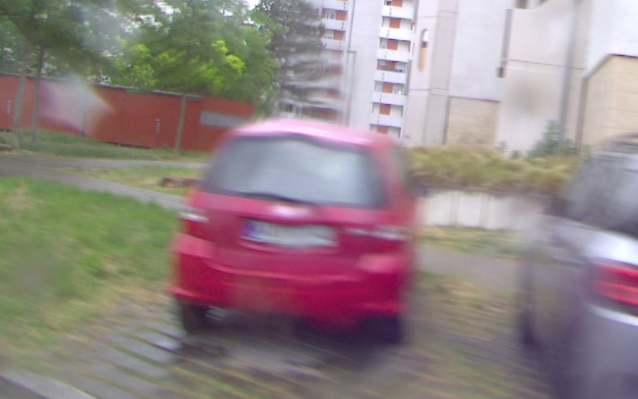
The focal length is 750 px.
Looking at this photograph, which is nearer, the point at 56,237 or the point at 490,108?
the point at 56,237

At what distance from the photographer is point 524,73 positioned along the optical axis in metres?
16.2

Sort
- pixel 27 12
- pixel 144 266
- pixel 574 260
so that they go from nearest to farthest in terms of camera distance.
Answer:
pixel 574 260 < pixel 144 266 < pixel 27 12

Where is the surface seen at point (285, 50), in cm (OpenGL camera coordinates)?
(-296, 1387, -7453)

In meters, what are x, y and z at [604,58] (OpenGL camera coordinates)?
(5.10, 2.44, -12.81)

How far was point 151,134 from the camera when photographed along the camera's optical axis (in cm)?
3207

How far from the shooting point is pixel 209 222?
5.23 meters

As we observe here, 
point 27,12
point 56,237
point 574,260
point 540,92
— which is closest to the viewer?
point 574,260

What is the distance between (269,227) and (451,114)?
21.9m

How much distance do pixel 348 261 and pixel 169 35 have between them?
2299 centimetres

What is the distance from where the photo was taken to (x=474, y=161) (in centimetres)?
1362

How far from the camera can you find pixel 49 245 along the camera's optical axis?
25.1ft

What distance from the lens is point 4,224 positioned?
8.41 metres

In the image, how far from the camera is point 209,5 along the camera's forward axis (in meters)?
25.3

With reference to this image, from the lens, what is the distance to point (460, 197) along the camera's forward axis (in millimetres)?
12483

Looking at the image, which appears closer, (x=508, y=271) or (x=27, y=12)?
(x=508, y=271)

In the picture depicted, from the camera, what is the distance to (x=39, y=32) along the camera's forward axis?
72.9 feet

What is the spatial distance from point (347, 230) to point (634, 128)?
8804mm

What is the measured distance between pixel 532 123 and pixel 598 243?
13.5 m

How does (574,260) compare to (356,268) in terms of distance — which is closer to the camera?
(574,260)

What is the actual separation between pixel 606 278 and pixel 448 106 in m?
23.8

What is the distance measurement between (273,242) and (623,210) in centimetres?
249

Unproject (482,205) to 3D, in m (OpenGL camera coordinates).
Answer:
(2.74, -0.10, -12.41)
